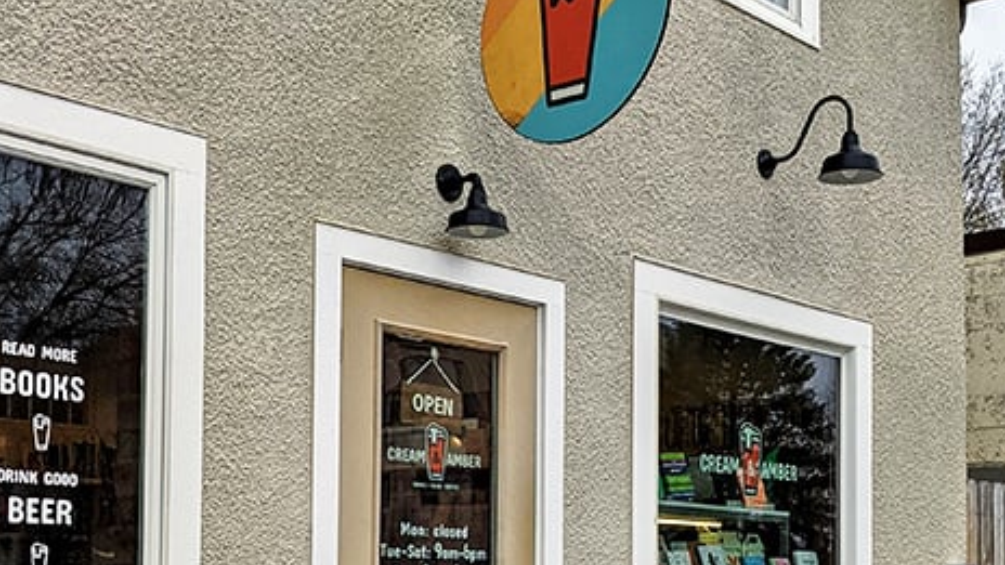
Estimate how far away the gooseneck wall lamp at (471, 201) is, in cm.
477.3
